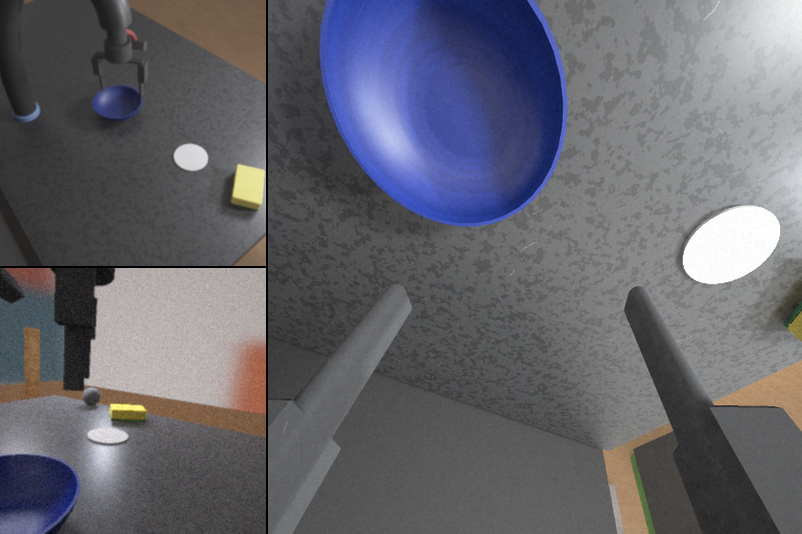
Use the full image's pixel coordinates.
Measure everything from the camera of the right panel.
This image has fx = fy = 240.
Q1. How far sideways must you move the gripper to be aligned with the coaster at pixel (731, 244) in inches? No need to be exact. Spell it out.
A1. nine inches right

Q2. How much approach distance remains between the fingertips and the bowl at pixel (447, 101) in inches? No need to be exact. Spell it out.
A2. six inches

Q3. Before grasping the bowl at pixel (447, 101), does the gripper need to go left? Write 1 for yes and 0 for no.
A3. 1

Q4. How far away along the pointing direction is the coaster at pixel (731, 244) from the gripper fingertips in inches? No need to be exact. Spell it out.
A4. six inches

